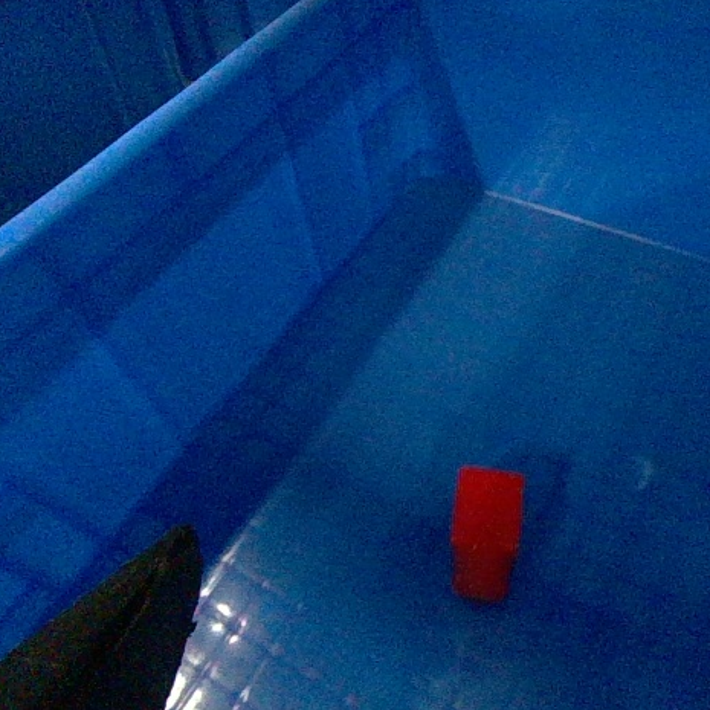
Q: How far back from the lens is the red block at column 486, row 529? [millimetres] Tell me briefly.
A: In camera coordinates, the red block at column 486, row 529 has a depth of 247 mm.
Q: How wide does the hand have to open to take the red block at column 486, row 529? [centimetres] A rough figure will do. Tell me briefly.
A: The physical width of the red block at column 486, row 529 comes out to 3 cm.
